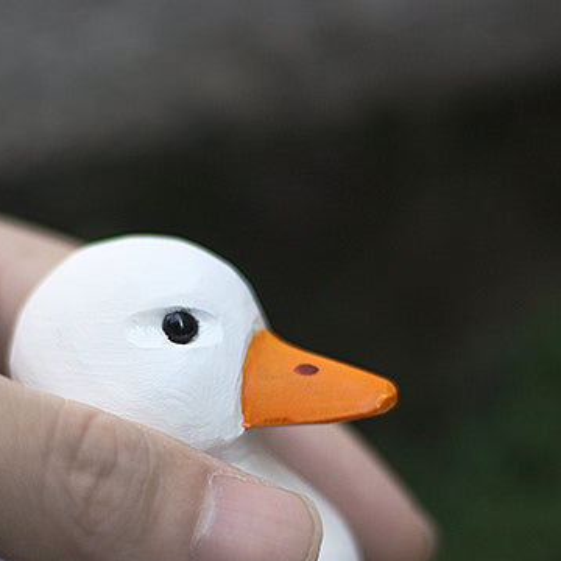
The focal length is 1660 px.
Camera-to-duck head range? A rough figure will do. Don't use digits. twenty-two centimetres
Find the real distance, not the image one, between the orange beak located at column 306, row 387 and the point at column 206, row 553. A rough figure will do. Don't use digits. three centimetres
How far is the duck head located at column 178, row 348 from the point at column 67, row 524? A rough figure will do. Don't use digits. three centimetres
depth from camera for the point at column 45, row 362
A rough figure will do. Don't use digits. twenty-three centimetres
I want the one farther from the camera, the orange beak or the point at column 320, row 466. the point at column 320, row 466
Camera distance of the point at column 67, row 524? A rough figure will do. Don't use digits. twenty-one centimetres
